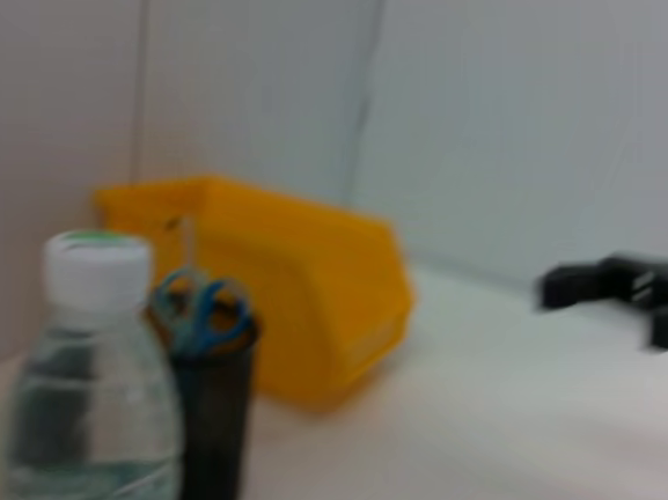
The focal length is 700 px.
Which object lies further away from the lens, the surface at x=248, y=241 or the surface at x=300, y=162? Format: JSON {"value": "surface at x=300, y=162"}
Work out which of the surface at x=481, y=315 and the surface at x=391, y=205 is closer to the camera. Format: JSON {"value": "surface at x=481, y=315"}
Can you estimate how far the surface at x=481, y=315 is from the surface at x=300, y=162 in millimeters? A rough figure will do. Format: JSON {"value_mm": 264}
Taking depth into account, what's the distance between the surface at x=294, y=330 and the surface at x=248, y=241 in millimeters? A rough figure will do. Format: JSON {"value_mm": 69}
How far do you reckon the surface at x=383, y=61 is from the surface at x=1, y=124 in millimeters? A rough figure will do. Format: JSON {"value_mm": 535}
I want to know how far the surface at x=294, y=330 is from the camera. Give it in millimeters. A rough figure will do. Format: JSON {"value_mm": 484}
